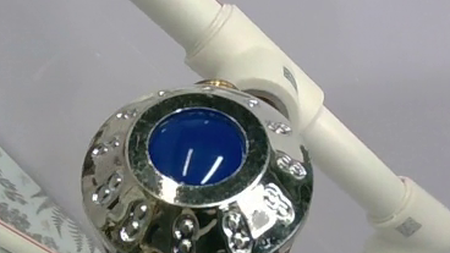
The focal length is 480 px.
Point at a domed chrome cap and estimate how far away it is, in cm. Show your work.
Pixel: (197, 174)
Opposite edges: (85, 204), (309, 166)
Span in pixels = √((309 − 85)² + (204 − 166)²) = 227 px
Real span ≈ 3.9 cm
Distance = focal length × real span ÷ span in pixels = 480 × 3.9 ÷ 227 = 8.2 cm
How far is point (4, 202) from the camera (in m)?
0.590
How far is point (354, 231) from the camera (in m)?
0.560
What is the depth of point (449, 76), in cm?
48.2
